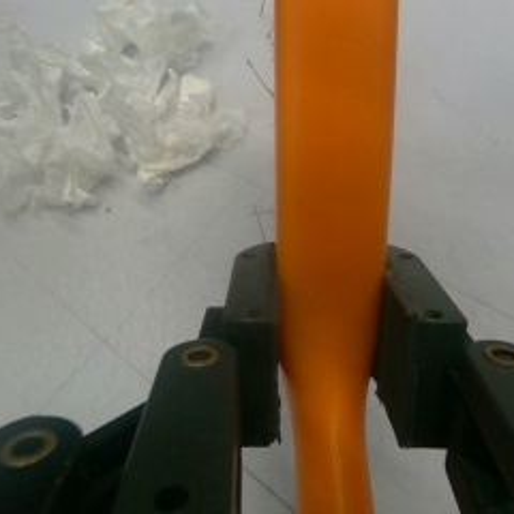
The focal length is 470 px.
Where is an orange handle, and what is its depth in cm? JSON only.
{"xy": [335, 33], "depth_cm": 7.9}
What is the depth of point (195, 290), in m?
0.19
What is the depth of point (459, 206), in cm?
18.4
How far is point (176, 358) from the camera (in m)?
0.07
